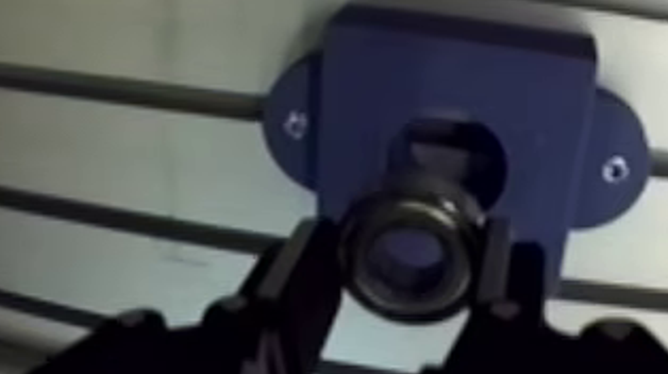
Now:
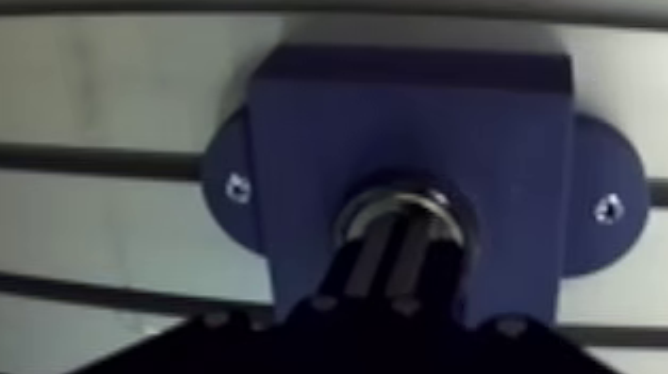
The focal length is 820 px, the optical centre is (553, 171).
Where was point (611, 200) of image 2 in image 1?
[618, 162]
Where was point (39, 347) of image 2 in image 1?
[72, 272]
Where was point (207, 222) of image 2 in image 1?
[263, 157]
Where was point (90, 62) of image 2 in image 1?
[175, 6]
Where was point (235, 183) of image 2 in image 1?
[293, 121]
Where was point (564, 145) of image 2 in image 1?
[587, 104]
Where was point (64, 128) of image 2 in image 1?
[140, 63]
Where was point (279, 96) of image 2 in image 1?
[352, 42]
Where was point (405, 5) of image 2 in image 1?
out of view
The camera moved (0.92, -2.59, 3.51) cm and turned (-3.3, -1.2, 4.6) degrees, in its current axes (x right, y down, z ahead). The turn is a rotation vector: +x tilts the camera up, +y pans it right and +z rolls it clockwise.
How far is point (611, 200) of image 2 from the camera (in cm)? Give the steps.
In image 1: (618, 162)
Lens distortion: small
With the camera's turn undone = (618, 162) rotated by (3.3, 1.2, -4.6) degrees = (633, 109)
Parallax in y = 109 - 200 = -91 px
Pixels from centre = 109 - 171 = -62 px
Depth = (focal length * move down - pixels from centre * move ahead) / parallax = (820 * (-2.59) - (-62) * 3.51) / (-91) = (-2123.8 - (-217.62)) / (-91) = -1906.18 / (-91) = 20.9 cm
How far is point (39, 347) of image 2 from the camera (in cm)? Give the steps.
In image 1: (72, 272)
Lens distortion: too large to triangulate
Depth ~ 24.6 cm
